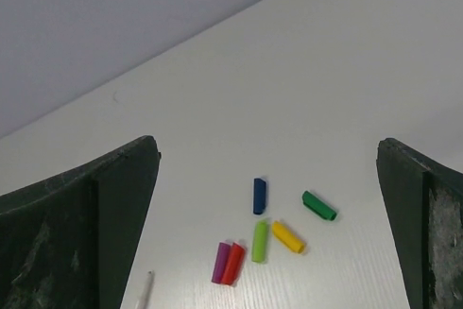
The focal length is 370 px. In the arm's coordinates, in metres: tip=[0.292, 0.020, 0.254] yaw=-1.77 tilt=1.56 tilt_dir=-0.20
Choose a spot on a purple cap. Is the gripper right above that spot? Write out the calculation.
Purple cap: pixel (224, 248)
Where the gripper would land: (395, 279)
Offset right in the image ≈ -0.174 m
Offset up in the image ≈ 0.045 m
Image right, in the arm's axes = (cos(yaw), sin(yaw)) = (cos(-1.77), sin(-1.77)) = (-0.198, -0.980)
Image up, in the arm's axes = (-sin(yaw), cos(yaw)) = (0.980, -0.198)
Move = offset right · image right + offset up · image up = -0.174 · (-0.198, -0.980) + 0.045 · (0.980, -0.198) = (0.079, 0.162) m
Target = tip + move = (0.292, 0.020) + (0.079, 0.162) = (0.371, 0.182) m
Length of the move = √(0.079² + 0.162²) = 0.180 m
Lined up (within 0.02 m)? 0.180 ≥ 0.02, so no
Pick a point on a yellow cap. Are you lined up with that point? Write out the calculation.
Yellow cap: pixel (281, 231)
Where the gripper would land: (395, 279)
Offset right in the image ≈ -0.106 m
Offset up in the image ≈ 0.055 m
Image right, in the arm's axes = (cos(yaw), sin(yaw)) = (cos(-1.77), sin(-1.77)) = (-0.198, -0.980)
Image up, in the arm's axes = (-sin(yaw), cos(yaw)) = (0.980, -0.198)
Move = offset right · image right + offset up · image up = -0.106 · (-0.198, -0.980) + 0.055 · (0.980, -0.198) = (0.075, 0.093) m
Target = tip + move = (0.292, 0.020) + (0.075, 0.093) = (0.367, 0.113) m
Length of the move = √(0.075² + 0.093²) = 0.119 m
Lined up (within 0.02 m)? 0.119 ≥ 0.02, so no
